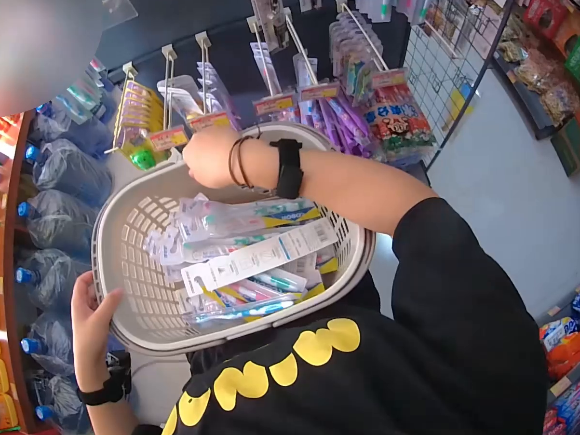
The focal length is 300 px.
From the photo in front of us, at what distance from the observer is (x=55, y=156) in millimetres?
913

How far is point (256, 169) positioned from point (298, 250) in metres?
0.17

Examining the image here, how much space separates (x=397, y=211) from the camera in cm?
28.7

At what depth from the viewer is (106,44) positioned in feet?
1.87

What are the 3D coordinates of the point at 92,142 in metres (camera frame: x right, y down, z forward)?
(-1.009, -0.373, 1.242)

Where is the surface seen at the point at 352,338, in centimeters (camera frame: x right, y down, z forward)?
(5.7, 10.7, 24.4)

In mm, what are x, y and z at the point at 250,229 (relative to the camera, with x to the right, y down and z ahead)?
(-58, 18, 436)

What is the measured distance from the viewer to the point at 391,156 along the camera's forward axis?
2.851 feet

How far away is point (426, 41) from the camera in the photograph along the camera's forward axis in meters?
0.69

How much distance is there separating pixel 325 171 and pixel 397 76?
14.71 inches

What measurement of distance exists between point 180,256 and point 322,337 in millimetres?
251

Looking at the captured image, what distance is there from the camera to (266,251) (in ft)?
1.40

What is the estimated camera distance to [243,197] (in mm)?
530

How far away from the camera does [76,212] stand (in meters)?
0.96

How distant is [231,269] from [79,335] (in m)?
0.23

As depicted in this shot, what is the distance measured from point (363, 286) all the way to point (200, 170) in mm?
233

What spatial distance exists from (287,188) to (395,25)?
30.67 inches

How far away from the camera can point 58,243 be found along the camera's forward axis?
89.9cm
